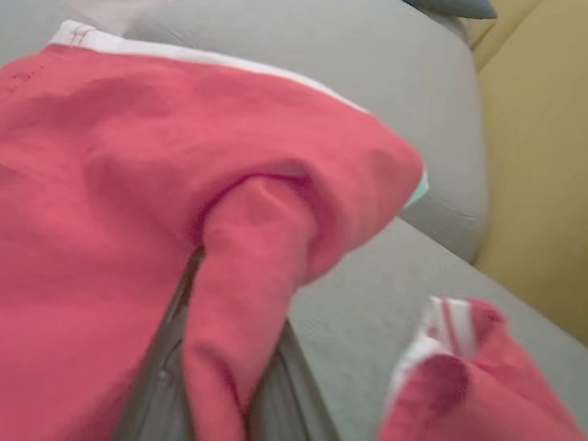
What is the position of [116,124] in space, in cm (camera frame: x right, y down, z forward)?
(-5.7, -3.1, 12.1)

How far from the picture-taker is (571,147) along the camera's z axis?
557mm

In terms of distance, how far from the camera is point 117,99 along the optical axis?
12.5cm

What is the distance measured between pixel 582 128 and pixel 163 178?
2.045 feet

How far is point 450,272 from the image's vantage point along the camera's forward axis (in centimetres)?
33.3

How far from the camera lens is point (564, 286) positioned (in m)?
0.468

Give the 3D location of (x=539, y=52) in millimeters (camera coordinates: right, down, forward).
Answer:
(512, -355, 937)

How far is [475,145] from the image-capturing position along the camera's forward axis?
694 mm

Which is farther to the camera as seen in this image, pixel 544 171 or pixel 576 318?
pixel 544 171

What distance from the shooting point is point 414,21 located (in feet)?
3.715

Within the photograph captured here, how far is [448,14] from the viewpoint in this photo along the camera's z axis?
58.84 inches

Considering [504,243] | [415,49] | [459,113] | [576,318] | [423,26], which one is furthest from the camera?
[423,26]

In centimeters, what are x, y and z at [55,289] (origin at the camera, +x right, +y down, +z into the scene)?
(-6.4, 1.9, 10.0)

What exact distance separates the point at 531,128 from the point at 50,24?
2.289ft

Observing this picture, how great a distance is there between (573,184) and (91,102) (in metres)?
0.534

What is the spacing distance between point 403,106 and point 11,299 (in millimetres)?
594

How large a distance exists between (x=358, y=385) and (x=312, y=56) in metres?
0.486

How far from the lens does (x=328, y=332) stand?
0.211 meters

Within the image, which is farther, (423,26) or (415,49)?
(423,26)

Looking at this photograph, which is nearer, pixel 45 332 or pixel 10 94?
pixel 45 332

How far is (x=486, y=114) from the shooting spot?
94.6cm

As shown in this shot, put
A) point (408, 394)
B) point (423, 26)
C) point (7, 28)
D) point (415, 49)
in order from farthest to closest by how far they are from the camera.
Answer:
point (423, 26), point (415, 49), point (7, 28), point (408, 394)

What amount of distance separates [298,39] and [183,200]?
560mm
